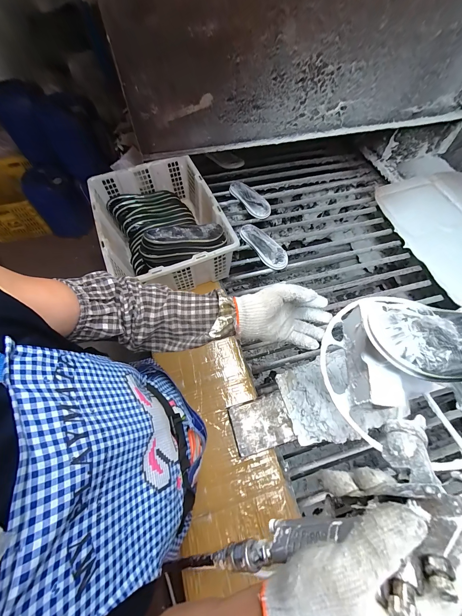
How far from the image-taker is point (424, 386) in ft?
1.309

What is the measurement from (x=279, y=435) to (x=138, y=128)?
1.002 m

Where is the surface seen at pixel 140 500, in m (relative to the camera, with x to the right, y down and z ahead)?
(-0.100, 0.213, 0.272)

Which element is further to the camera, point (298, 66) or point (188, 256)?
point (298, 66)

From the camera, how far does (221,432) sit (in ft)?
1.957

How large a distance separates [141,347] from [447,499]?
424 millimetres

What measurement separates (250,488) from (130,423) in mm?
396

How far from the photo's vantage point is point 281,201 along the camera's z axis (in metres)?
1.170

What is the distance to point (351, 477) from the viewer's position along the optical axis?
0.728 ft

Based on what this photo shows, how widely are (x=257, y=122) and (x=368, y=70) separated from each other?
40.4 cm

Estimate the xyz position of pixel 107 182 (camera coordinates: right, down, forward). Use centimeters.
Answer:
(-43.2, -44.0, 86.2)

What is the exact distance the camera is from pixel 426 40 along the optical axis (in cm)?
81.8

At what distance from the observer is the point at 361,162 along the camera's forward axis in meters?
1.266

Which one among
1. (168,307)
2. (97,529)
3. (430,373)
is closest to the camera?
(97,529)

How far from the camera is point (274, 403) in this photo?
60.4cm

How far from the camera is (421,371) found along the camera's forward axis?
0.296 meters

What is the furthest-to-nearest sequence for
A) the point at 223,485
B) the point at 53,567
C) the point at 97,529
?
1. the point at 223,485
2. the point at 97,529
3. the point at 53,567

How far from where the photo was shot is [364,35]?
76.5 cm

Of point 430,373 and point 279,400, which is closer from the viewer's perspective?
point 430,373

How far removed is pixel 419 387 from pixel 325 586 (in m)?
0.350

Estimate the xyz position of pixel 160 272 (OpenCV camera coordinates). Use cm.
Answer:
(-18.3, -9.2, 63.4)

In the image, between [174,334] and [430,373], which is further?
[174,334]

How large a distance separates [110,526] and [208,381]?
0.431m
